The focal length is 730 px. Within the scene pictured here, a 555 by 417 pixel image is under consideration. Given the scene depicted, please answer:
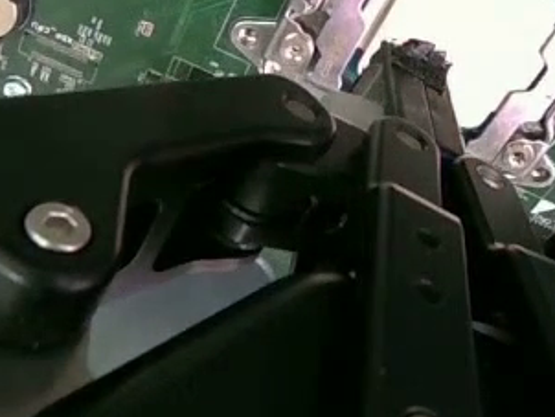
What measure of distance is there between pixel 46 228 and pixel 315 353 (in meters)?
0.030

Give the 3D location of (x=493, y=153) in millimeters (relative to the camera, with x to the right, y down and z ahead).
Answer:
(61, -15, 199)

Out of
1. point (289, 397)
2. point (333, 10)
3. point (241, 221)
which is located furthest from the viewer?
point (333, 10)

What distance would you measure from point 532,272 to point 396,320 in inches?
1.14

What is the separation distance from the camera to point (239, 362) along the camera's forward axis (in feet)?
0.245

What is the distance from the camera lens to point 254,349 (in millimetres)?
77

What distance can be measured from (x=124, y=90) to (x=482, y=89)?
117 millimetres

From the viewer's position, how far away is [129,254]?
0.317 feet

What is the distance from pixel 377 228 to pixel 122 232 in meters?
0.031

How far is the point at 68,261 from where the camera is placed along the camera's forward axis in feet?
0.237

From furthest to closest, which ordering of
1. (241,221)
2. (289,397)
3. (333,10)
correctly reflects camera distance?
(333,10)
(241,221)
(289,397)

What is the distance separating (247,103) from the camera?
10.7 cm

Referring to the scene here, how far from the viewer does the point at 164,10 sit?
0.630 feet

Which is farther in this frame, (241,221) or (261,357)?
(241,221)

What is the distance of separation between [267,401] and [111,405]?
0.048ft

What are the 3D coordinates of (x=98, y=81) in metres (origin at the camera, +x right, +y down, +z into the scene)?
(-0.050, -0.036, 0.208)

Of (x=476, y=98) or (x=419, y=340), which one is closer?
(x=419, y=340)

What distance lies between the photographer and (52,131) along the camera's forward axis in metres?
0.086

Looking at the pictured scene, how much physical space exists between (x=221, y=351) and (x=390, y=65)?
0.090 metres

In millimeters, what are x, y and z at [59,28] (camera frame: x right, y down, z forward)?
(-59, -49, 199)

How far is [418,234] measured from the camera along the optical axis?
0.300 feet

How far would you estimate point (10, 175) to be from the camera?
3.06 inches

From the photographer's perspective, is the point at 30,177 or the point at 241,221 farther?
the point at 241,221
